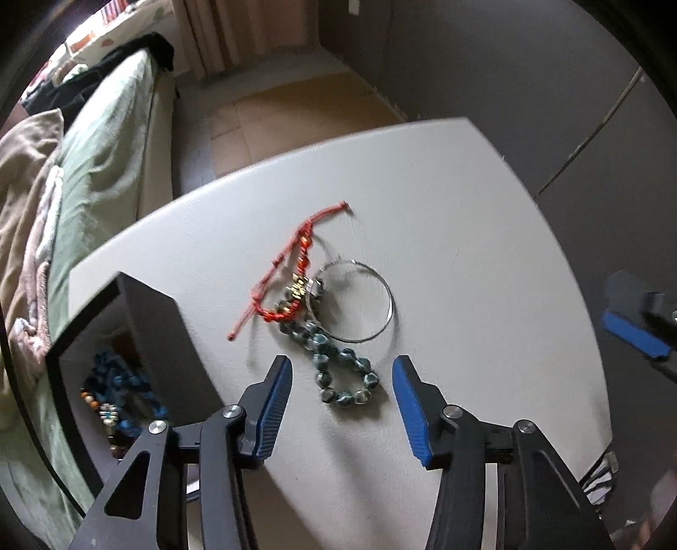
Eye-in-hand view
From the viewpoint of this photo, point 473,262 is 16.0 cm away.
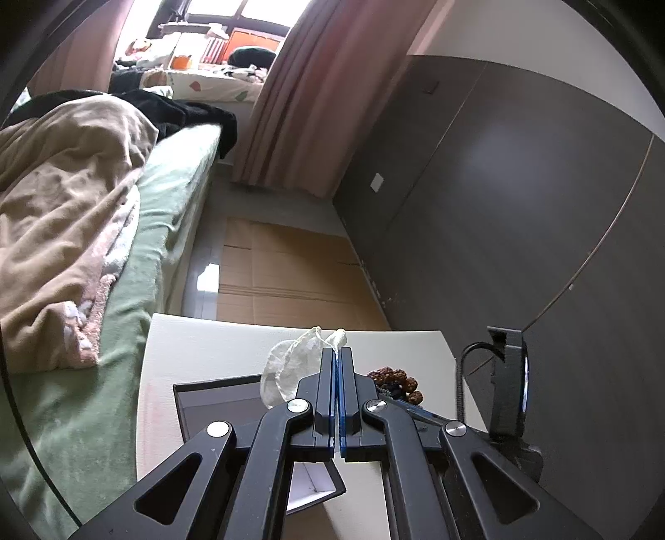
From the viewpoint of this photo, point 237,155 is 123.5 cm away.
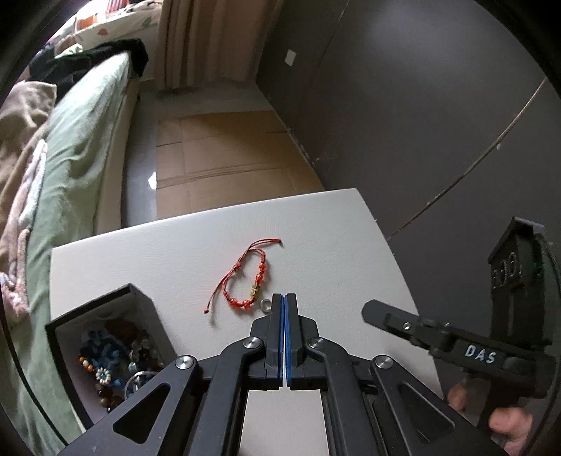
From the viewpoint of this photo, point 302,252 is 24.1 cm away.
